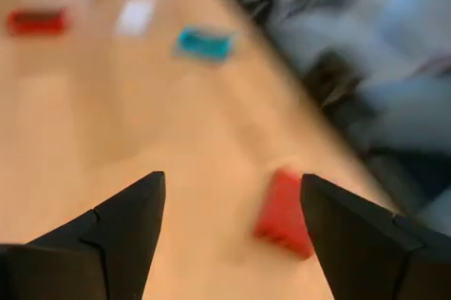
Identify the one nearer the gripper fingertips: the red charger located at 28,21 or the red block located at 281,229.
The red block.
